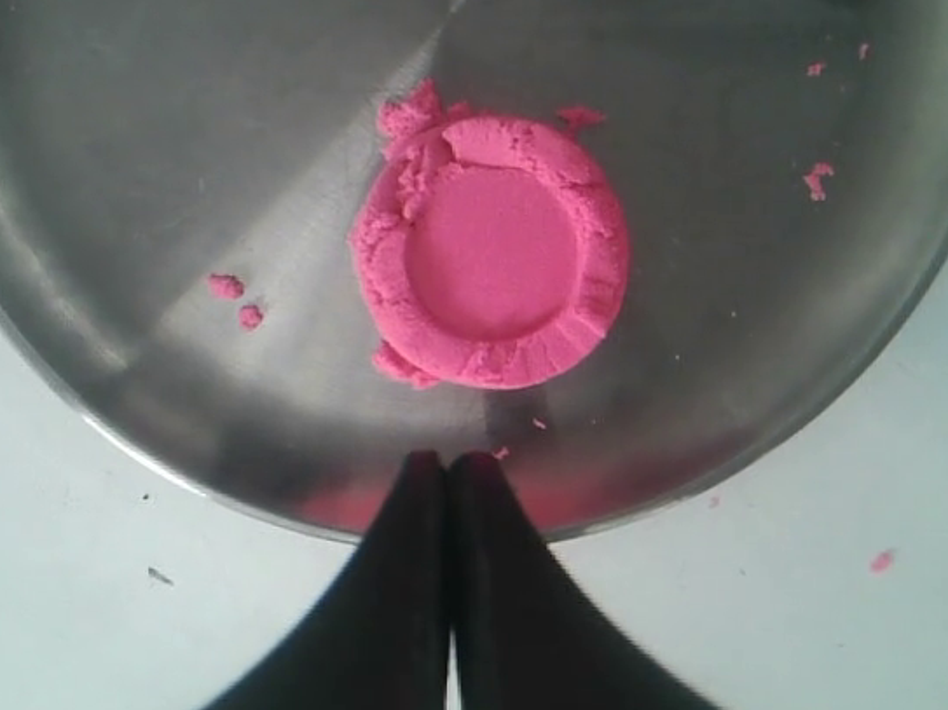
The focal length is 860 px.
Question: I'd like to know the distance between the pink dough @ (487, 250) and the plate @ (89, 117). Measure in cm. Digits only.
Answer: 10.6

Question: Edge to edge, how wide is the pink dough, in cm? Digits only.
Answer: 6.2

